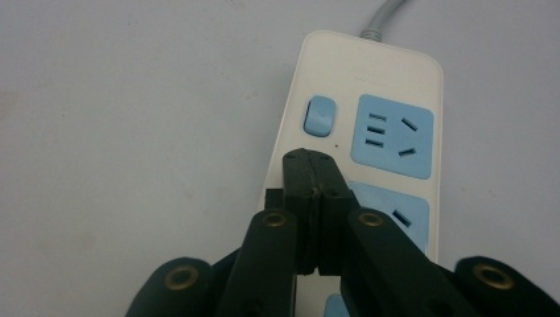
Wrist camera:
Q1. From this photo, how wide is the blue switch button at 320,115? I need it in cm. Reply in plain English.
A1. It's about 1.1 centimetres across.

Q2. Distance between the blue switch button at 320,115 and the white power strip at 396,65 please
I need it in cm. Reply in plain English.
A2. approx 4.9 centimetres

